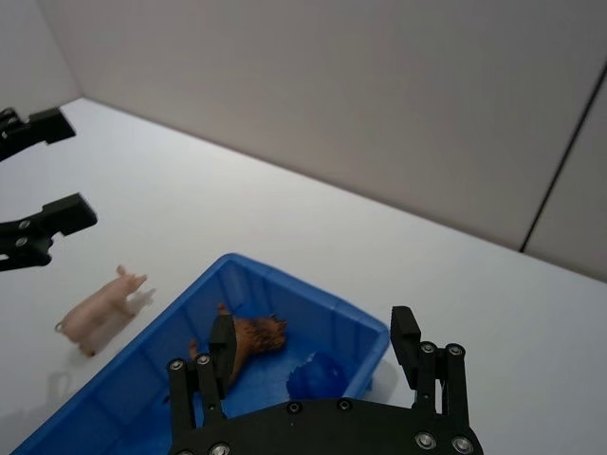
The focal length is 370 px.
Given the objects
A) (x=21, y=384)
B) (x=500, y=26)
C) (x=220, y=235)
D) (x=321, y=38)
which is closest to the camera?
(x=500, y=26)

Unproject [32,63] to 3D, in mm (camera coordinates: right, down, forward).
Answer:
(-540, -332, 745)

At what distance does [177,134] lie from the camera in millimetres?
690

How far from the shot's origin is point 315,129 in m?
0.532

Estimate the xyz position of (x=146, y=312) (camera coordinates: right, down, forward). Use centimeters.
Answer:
(-17.2, 9.4, 41.4)

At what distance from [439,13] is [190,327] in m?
0.378

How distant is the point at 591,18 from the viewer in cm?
29.1

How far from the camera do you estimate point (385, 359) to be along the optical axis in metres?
0.352

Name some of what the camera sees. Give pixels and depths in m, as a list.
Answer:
- pig (100, 311): 0.368 m
- blue doll (318, 376): 0.305 m
- box (305, 285): 0.333 m
- brown doll (248, 337): 0.343 m

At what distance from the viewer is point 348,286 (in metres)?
0.420

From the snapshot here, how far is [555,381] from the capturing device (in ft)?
1.068

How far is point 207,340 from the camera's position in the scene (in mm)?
371

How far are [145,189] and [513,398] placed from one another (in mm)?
542

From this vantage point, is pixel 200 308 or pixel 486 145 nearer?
pixel 200 308

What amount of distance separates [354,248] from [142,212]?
310mm

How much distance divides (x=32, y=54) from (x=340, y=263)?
75.9cm

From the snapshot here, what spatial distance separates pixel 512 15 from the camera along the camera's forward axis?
1.044ft

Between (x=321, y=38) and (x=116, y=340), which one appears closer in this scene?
(x=116, y=340)
